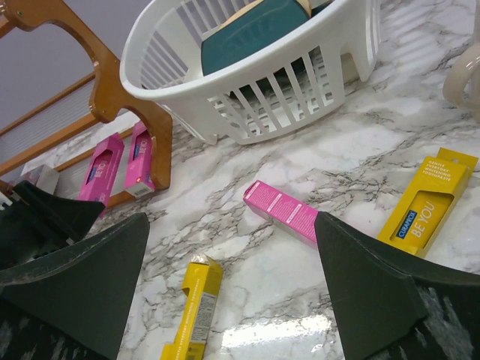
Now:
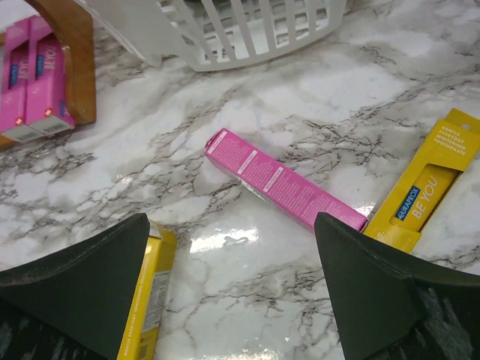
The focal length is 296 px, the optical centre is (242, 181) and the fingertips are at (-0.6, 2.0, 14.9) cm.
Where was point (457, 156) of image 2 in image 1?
[443, 182]
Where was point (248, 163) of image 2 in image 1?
[275, 203]
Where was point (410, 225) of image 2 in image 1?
[411, 242]
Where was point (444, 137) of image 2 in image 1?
[431, 169]
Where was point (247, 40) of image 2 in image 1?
[274, 120]
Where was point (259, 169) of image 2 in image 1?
[283, 206]
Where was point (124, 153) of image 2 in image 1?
[187, 208]
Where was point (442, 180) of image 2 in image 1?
[440, 205]
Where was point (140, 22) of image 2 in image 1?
[200, 115]
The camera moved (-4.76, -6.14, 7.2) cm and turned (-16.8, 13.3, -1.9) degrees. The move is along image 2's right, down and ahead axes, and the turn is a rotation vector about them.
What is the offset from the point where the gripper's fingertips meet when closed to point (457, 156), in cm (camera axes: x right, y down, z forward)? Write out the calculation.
Match in image 1: (443, 182)
Lens distortion: small
With the camera's turn undone = (443, 182) rotated by (16.8, -13.3, 1.9) degrees = (361, 103)
Shift in x = 361 − 457 = -96 px
Pixels from centre = 361 − 242 = 119 px
Depth = (focal length × move right − pixels from centre × move ahead) / shift = (296 × (-4.76) − 119 × 7.2) / (-96) = (-1408.96 − 856.8) / (-96) = -2265.76 / (-96) = 23.6 cm
Right of the camera ≈ 17.4 cm
Down from the camera ≈ -2.0 cm
Offset = (right, down, depth) − fingertips = (17.4, -2.0, 23.6) − (-0.6, 2.0, 14.9) = (18.0, -4.0, 8.7) cm
Is that point where the fingertips would close? no
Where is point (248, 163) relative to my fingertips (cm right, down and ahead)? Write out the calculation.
Match in image 1: (275, 203)
Lens distortion: small
With the camera's turn undone = (275, 203) rotated by (16.8, -13.3, 1.9) degrees = (206, 115)
Shift in y = 115 − 163 = -48 px
Pixels from centre = 115 − 181 = -66 px
Depth = (focal length × move down − pixels from centre × move ahead) / shift = (296 × (-6.14) − (-66) × 7.2) / (-48) = (-1817.44 − (-475.2)) / (-48) = -1342.24 / (-48) = 28.0 cm
Right of the camera = (x − centre x) × depth / focal length = (248 − 242) × 28.0 / 296 = 0.6 cm
Down from the camera = (y − centre y) × depth / focal length = (163 − 181) × 28.0 / 296 = -1.7 cm
Offset = (right, down, depth) − fingertips = (0.6, -1.7, 28.0) − (-0.6, 2.0, 14.9) = (1.2, -3.7, 13.1) cm
Is that point where the fingertips would close? no
